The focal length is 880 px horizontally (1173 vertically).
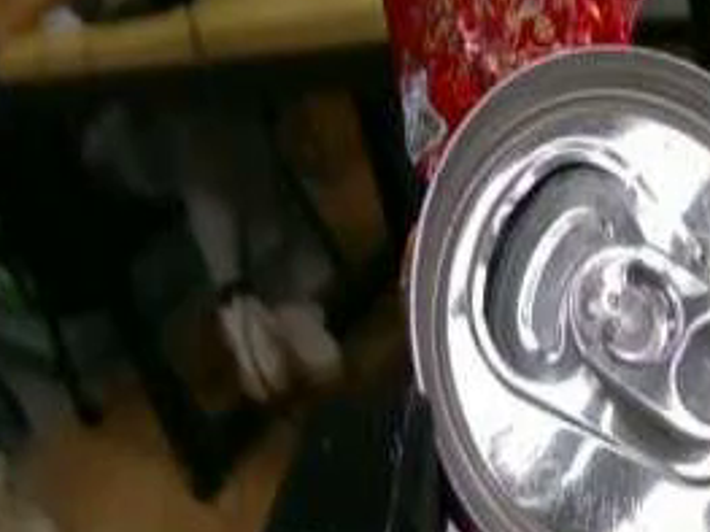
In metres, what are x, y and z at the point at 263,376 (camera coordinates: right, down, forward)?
(-0.170, 0.163, 1.767)

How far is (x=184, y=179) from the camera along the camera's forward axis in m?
1.772

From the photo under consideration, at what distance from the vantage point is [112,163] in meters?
1.802

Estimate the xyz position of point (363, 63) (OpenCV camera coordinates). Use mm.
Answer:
(14, -165, 995)

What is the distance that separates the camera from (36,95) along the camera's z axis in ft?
5.413

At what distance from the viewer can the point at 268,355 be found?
1.769 meters

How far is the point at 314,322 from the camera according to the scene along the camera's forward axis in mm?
1861

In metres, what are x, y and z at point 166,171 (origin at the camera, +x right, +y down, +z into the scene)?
(-0.352, -0.133, 1.816)

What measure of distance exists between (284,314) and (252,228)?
0.144 m

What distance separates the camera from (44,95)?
162.7cm

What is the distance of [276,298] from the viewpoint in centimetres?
183.0

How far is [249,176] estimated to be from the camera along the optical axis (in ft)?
5.840

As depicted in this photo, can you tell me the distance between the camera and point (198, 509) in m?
1.913
